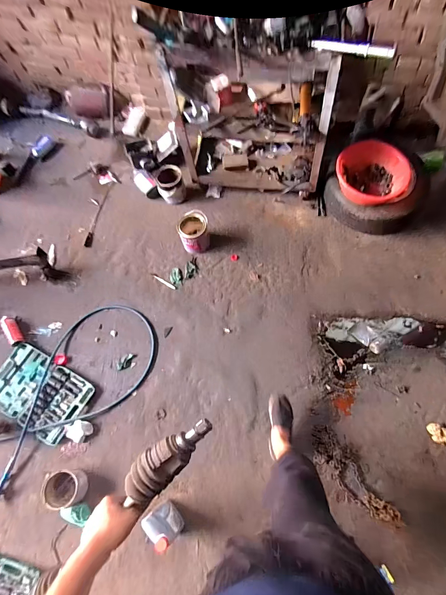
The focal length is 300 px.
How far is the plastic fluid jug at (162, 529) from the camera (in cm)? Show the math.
Opposite edges: (152, 509), (173, 541)
Physical span ≈ 15.4 cm
Span in pixels = √((173 − 152)² + (541 − 509)²) = 38 px
Depth = focal length × physical span ÷ span in pixels = 300 × 15.4 ÷ 38 = 121.6 cm
